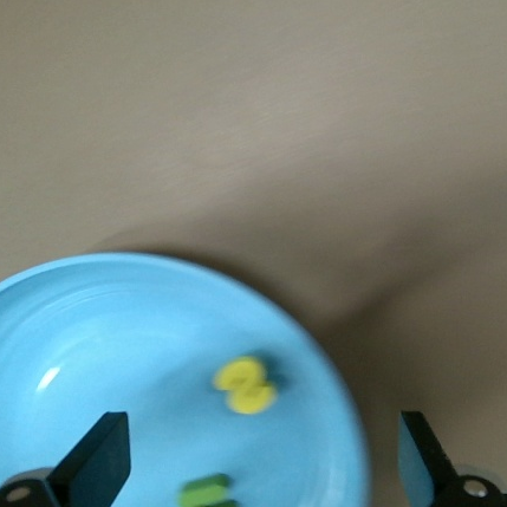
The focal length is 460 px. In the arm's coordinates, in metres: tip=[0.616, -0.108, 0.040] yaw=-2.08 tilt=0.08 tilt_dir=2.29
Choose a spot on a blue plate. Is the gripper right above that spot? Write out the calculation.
Blue plate: at (76, 338)
Where the gripper would land: (273, 376)
Offset right in the picture ≈ -0.089 m
Offset up in the picture ≈ 0.017 m
Picture right, in the arm's axes = (cos(yaw), sin(yaw)) = (cos(-2.08), sin(-2.08)) = (-0.487, -0.873)
Picture up, in the arm's axes = (-sin(yaw), cos(yaw)) = (0.873, -0.487)
Move = offset right × picture right + offset up × picture up = -0.089 × (-0.487, -0.873) + 0.017 × (0.873, -0.487) = (0.058, 0.069) m
New position = tip + move = (0.616, -0.108) + (0.058, 0.069) = (0.674, -0.039) m
Length of the move = √(0.058² + 0.069²) = 0.090 m
Lined up (within 0.02 m)? 0.090 ≥ 0.02, so no
